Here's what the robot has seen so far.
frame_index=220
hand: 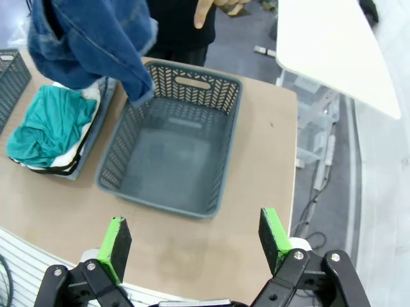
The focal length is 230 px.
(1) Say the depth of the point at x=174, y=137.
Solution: Close to 55.6cm.
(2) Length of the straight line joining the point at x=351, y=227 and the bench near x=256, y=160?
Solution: Best guess: 135.7cm.
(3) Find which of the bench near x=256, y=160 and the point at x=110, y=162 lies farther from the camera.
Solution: Looks like the bench near x=256, y=160.
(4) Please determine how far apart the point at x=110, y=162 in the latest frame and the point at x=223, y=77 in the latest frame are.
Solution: approx 29.5cm
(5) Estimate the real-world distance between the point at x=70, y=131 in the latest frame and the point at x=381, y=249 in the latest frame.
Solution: That's roughly 167.0cm.
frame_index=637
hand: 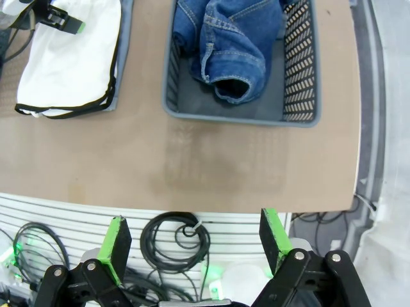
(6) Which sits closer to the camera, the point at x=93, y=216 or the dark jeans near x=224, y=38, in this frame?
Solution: The dark jeans near x=224, y=38, I think.
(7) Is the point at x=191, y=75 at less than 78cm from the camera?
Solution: yes
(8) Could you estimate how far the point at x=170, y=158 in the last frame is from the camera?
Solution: It's roughly 42.5cm from the lens.
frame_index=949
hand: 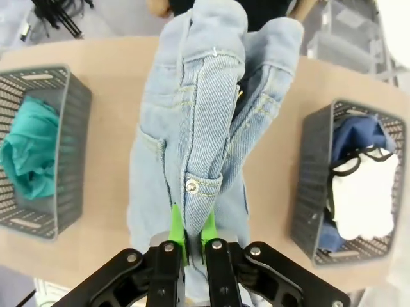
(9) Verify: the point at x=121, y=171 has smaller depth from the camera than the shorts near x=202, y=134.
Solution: no
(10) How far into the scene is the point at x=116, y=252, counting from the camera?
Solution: Roughly 45.1cm from the viewpoint.
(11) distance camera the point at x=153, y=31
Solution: About 134.3cm.
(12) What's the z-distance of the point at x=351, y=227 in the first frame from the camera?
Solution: Depth: 140.9cm.
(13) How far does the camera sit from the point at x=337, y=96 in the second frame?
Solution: Somewhere near 42.9cm.
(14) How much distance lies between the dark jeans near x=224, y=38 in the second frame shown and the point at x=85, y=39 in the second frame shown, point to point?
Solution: Approximately 26.5cm.
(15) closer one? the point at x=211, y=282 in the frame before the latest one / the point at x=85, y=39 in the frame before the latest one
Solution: I'd say the point at x=85, y=39 in the frame before the latest one.
